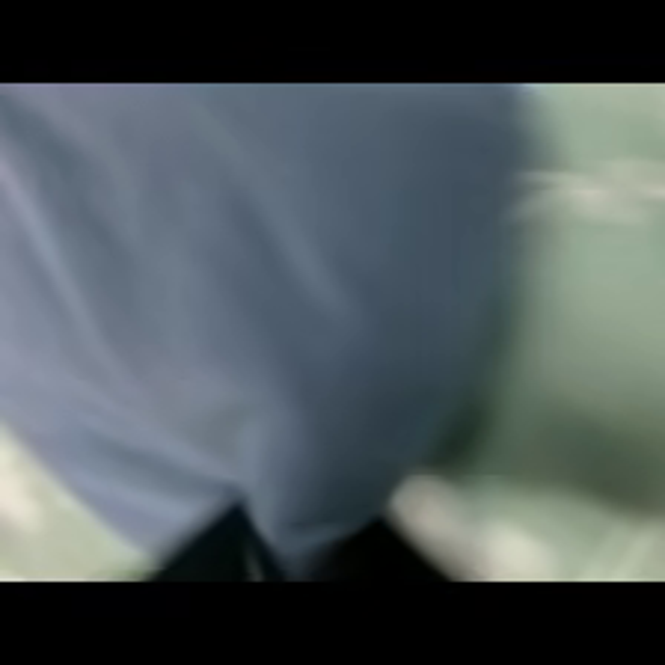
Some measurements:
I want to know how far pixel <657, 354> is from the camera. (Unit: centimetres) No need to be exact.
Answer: Approximately 12 cm.
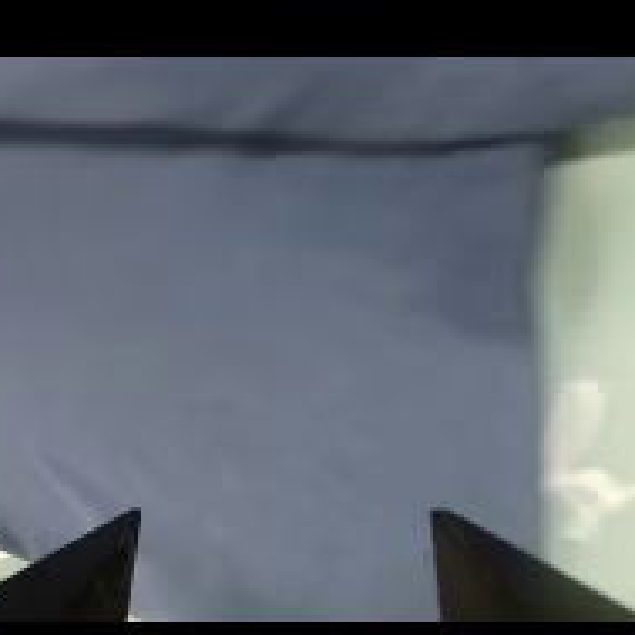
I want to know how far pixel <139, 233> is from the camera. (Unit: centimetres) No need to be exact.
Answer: Approximately 27 cm.
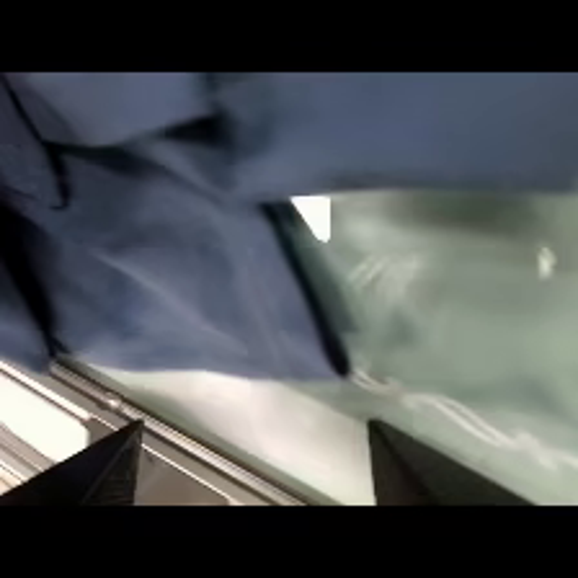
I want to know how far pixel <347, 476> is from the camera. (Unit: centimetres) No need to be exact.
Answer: Approximately 23 cm.
